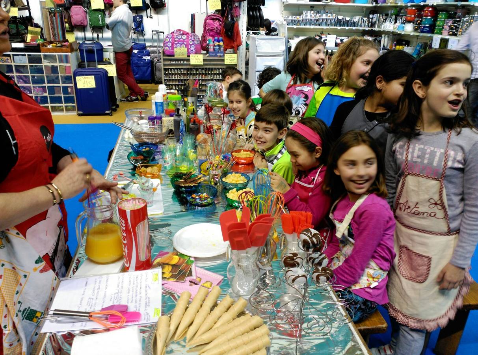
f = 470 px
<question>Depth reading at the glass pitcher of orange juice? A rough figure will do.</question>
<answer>about 1.3 m</answer>
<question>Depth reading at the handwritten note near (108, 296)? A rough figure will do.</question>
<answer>about 1.2 m</answer>
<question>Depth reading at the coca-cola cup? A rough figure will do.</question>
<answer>about 1.2 m</answer>
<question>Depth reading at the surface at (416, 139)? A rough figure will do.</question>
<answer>about 1.6 m</answer>
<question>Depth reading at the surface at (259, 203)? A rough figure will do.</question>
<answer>about 1.4 m</answer>
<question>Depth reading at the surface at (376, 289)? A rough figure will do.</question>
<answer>about 1.5 m</answer>
